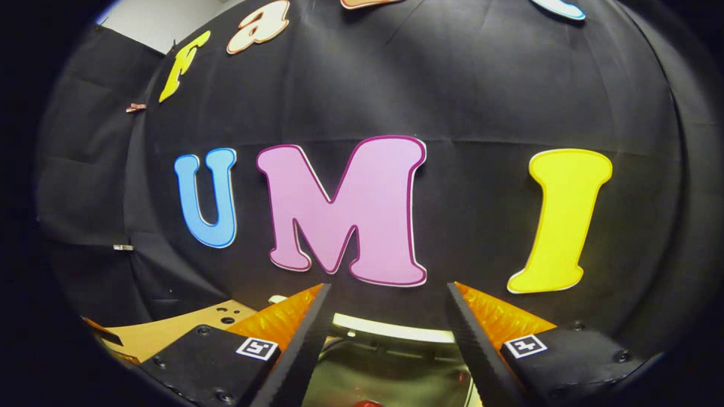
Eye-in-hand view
> How far away from the viewer does the surface at x=382, y=49 sit? Give it in cm. No need to be exact. Answer in a sentence.
From the viewpoint of this photo, the surface at x=382, y=49 is 35 cm away.
> How far is the surface at x=552, y=37 to the surface at x=538, y=230? Give it in cm. No need to be exact. Answer in a sentence.
The estimated distance from the surface at x=538, y=230 to the surface at x=552, y=37 is 41 cm.
> How far off is the surface at x=552, y=37 from whoever took this picture? Give it in cm. No need to be exact. Answer in a sentence.
The camera is separated from the surface at x=552, y=37 by 22 cm.
> Distance of the surface at x=439, y=289 from the lens? Give it in cm. No need to be exact. Answer in a sentence.
Seen from the camera, the surface at x=439, y=289 lies at a depth of 40 cm.
> At what distance from the camera does the surface at x=471, y=200 appear? Give it in cm. No need to be exact. Answer in a sentence.
The camera sees the surface at x=471, y=200 at a depth of 34 cm.
> Out of the surface at x=538, y=230 and the surface at x=271, y=126, which is closer in? Answer in a sentence.
In the comparison between the surface at x=538, y=230 and the surface at x=271, y=126, the closer to the camera is the surface at x=538, y=230.
> Based on this photo, what's the distance between the surface at x=488, y=87 and the surface at x=382, y=49? Give it in cm. No need to be exact. Answer in a sentence.
Measured point to point, the surface at x=488, y=87 and the surface at x=382, y=49 are 20 cm apart.
> Find out if the surface at x=488, y=87 is farther than 70 cm from the camera
no
